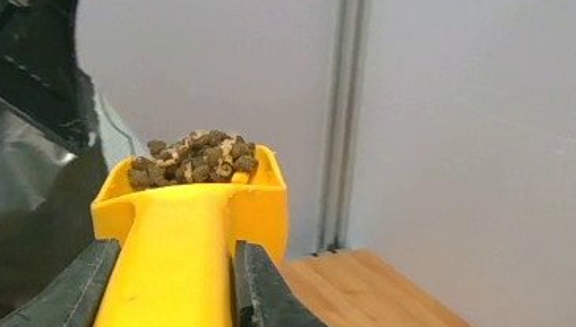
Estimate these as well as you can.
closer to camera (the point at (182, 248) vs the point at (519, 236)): point at (182, 248)
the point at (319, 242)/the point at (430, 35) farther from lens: point at (319, 242)
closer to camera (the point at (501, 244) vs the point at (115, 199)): point at (115, 199)
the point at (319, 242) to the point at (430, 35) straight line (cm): 35.0
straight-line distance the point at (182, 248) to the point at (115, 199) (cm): 5.3
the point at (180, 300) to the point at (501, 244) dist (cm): 67.8
